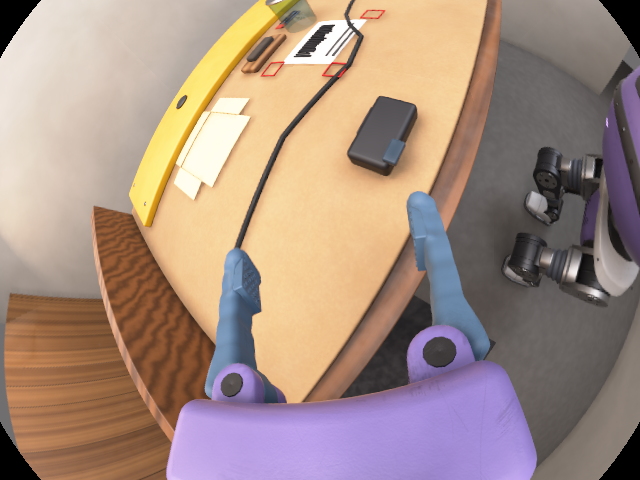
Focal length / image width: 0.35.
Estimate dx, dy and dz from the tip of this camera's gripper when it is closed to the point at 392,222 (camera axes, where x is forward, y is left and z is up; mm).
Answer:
(147, -92, 23)

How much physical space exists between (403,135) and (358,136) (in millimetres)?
62

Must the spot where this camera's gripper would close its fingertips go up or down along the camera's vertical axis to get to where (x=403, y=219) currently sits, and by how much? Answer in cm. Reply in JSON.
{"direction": "up", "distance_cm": 2.6}

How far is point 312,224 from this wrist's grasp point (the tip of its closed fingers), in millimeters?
196

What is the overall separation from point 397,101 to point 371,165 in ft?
0.366

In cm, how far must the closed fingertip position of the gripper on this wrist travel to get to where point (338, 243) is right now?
17.5

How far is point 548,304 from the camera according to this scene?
0.618m

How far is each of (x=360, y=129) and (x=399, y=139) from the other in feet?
0.190

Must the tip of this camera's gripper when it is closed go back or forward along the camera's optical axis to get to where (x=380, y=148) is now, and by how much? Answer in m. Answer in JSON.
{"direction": "forward", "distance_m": 0.131}

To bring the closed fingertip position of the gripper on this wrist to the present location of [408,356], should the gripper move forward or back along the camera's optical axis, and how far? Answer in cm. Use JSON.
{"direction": "back", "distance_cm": 8.5}

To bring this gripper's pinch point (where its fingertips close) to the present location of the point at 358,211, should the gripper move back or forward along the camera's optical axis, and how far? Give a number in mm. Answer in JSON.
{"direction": "forward", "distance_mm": 168}

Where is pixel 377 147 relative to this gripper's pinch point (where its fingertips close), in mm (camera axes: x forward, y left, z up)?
(132, -71, 121)

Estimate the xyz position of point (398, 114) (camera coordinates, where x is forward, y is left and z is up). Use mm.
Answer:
(261, -109, 174)

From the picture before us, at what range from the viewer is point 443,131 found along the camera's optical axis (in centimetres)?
26.4

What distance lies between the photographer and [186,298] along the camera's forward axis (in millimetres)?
440

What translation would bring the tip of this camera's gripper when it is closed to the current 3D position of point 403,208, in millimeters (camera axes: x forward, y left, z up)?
(143, -107, 41)

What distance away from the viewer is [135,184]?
0.640 m

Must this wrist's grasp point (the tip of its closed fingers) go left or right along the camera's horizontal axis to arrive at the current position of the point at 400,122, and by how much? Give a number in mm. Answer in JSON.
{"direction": "right", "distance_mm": 105}

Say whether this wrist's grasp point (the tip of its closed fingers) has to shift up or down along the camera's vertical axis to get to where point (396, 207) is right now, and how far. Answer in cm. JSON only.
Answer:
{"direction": "up", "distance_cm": 4.3}

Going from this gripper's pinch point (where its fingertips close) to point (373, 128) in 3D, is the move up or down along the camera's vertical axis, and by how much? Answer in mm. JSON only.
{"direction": "up", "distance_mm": 153}
